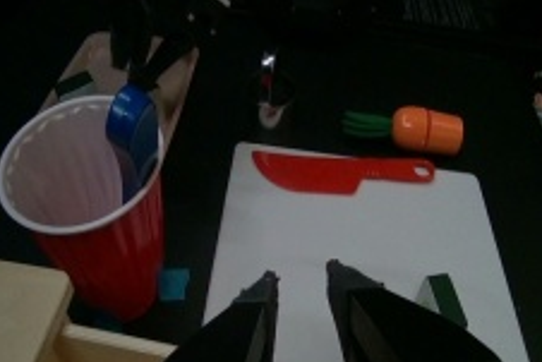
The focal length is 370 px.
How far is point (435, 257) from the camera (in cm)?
33.3
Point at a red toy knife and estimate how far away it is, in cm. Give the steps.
Pixel: (324, 169)
Edges: (259, 170), (431, 178)
Span in pixels = √((431 - 259)² + (178 - 170)²) = 172 px
Physical span ≈ 17.7 cm
Depth = focal length · physical span / span in pixels = 370 · 17.7 / 172 = 38.1 cm
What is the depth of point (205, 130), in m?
0.398
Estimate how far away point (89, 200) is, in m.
0.285
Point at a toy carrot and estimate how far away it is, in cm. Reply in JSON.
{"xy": [401, 128], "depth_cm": 39.1}
